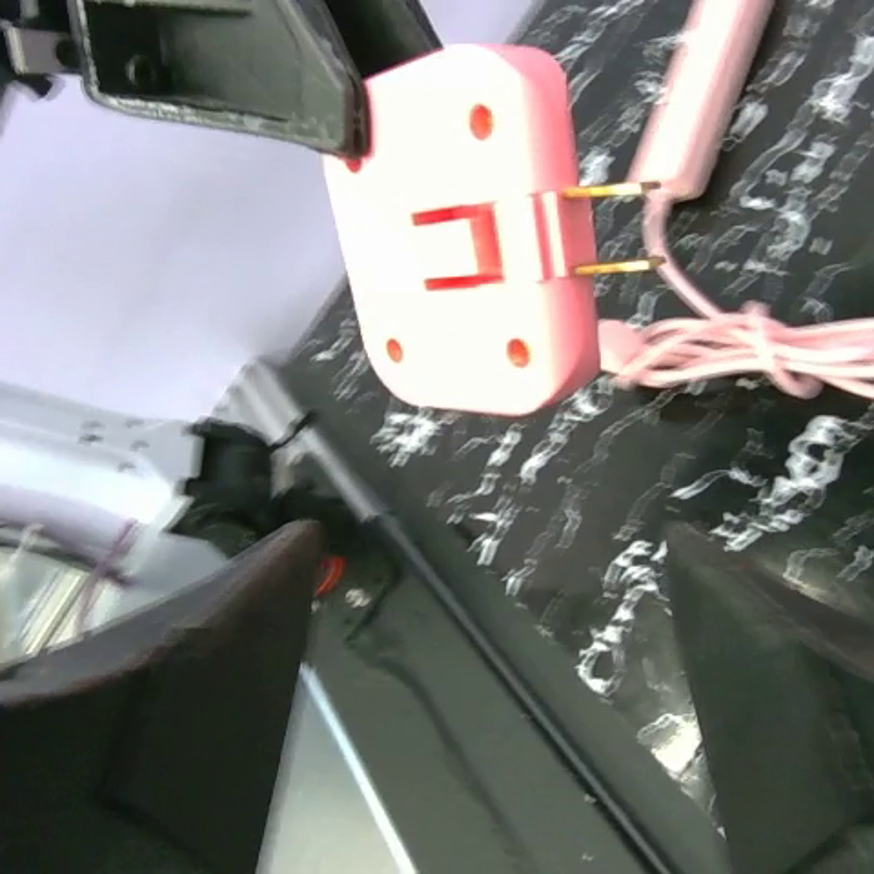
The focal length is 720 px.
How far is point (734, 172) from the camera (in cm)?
48.9
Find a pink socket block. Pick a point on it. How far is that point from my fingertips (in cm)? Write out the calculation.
Where the fingertips would meet: at (490, 538), depth ≈ 14.9 cm
Pink socket block: at (461, 237), depth ≈ 13.0 cm
Forward = object depth − fingertip depth = 13.0 − 14.9 = -1.9 cm
Right of the fingertips ≈ -0.5 cm
Down from the fingertips ≈ -5.7 cm
Straight-line distance = √(forward² + right² + down²) = √((-1.9)² + (-0.5)² + (-5.7)²) = 6.0 cm
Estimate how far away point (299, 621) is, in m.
0.134
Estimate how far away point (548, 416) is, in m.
0.512
